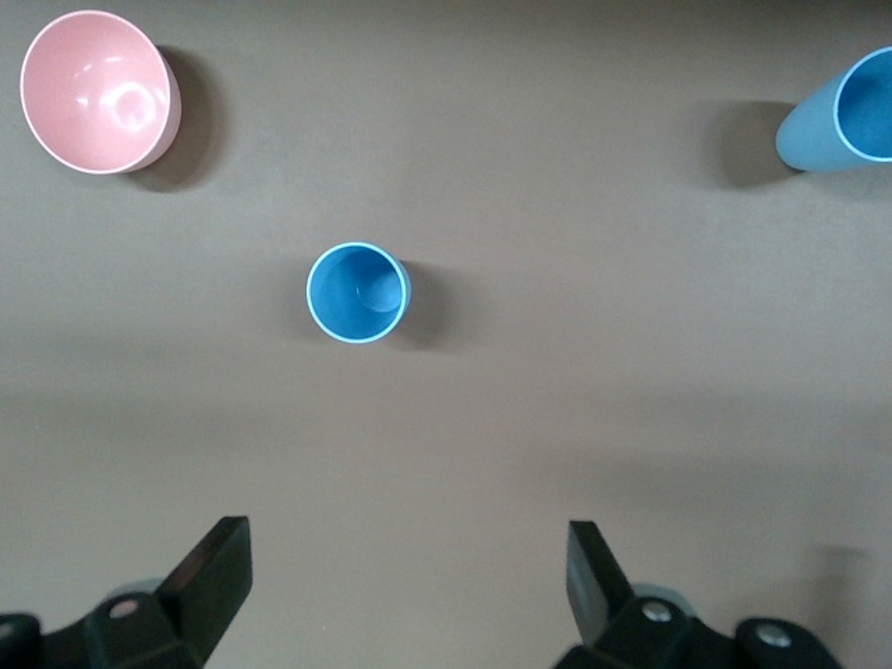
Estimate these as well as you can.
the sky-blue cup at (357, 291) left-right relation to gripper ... left
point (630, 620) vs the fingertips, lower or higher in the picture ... lower
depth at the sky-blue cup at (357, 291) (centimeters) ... 52.0
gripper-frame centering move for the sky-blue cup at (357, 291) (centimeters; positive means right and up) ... -7.4, 6.1
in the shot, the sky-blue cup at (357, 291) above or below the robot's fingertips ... above
